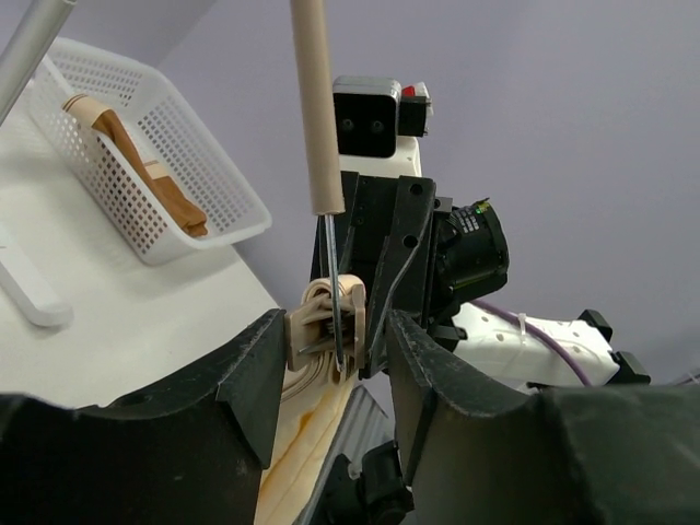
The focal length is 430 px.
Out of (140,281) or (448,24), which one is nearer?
(140,281)

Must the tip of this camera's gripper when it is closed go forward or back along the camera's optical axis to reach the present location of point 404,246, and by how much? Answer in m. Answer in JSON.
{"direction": "forward", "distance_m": 0.073}

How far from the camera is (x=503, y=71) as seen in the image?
2.241 ft

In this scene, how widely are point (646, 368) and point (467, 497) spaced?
2.859ft

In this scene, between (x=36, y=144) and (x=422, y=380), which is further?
(x=36, y=144)

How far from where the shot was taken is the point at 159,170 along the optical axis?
0.729 metres

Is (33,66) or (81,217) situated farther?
(81,217)

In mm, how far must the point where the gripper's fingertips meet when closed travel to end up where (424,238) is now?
110

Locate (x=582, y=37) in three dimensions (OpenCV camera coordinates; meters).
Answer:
(0.351, -0.354, 0.649)

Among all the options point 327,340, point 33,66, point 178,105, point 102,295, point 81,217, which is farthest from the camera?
point 178,105

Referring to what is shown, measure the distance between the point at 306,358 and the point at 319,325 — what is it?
0.013 m

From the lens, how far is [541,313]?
2.515ft

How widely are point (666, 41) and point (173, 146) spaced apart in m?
0.807

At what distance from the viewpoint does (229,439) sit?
0.080m

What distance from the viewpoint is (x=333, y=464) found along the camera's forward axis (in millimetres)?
666

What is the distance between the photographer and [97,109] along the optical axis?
505 millimetres

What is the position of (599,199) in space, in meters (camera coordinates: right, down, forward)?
(0.408, -0.114, 0.701)

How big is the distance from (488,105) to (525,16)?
0.451 feet

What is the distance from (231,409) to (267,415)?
35 millimetres

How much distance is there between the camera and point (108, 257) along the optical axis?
0.552 m

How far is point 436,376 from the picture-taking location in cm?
8.4

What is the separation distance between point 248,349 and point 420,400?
0.146ft

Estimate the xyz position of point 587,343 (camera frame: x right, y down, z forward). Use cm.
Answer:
(23.0, 7.4, 41.6)

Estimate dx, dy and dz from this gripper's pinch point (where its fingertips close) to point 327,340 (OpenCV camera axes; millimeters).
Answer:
(-3, 10, 6)

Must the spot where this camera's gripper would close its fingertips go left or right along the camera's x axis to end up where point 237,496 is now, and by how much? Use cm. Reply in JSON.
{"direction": "left", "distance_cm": 1.7}

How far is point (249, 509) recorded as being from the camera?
0.313 ft

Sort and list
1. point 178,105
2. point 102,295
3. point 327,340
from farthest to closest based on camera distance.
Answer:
point 178,105 > point 102,295 > point 327,340
